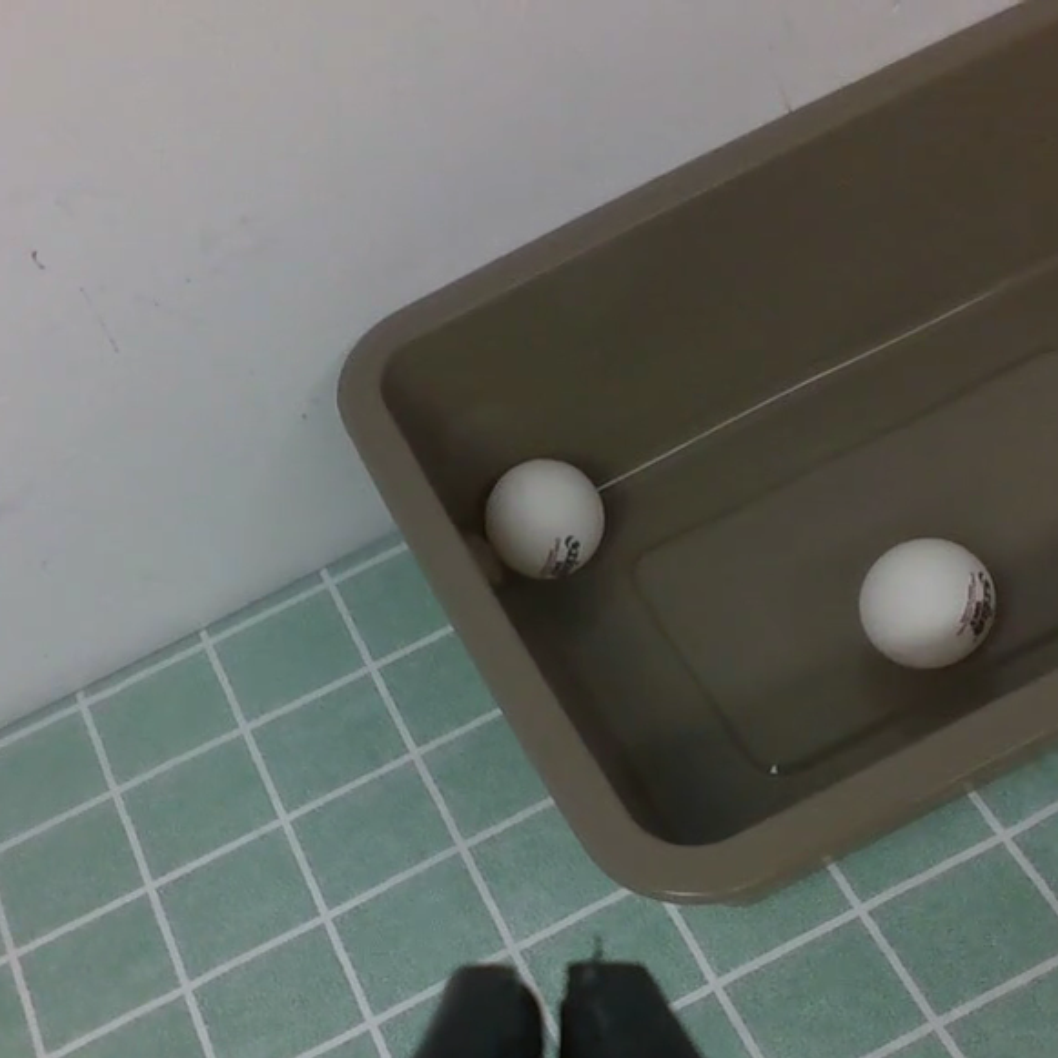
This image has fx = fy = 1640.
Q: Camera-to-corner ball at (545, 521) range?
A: 53.5 centimetres
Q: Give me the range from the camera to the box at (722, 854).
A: 40.1 centimetres
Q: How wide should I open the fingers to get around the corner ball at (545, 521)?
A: 4.0 centimetres
